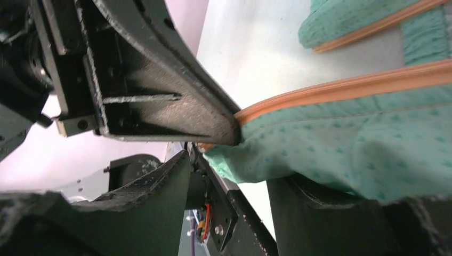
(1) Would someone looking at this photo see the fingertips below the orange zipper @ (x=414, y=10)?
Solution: Yes.
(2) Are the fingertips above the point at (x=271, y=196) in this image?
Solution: Yes.
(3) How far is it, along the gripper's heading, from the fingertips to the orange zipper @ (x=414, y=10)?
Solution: Still 63 mm.
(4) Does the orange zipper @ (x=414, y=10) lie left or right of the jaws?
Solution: Right.
